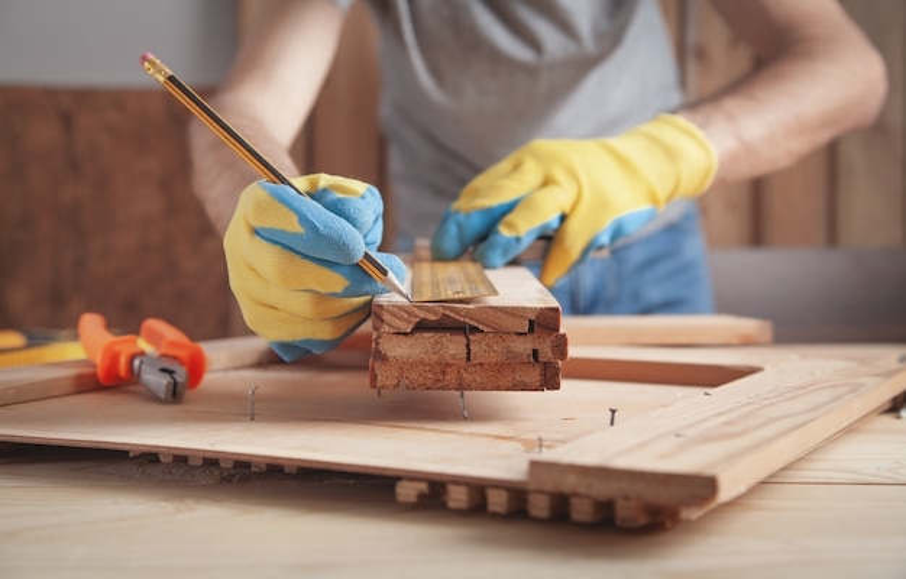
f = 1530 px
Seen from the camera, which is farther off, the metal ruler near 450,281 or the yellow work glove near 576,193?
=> the yellow work glove
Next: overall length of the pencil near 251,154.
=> approximately 175 mm
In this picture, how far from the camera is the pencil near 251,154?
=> approximately 748 mm
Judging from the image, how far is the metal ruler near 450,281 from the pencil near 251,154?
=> approximately 125 mm
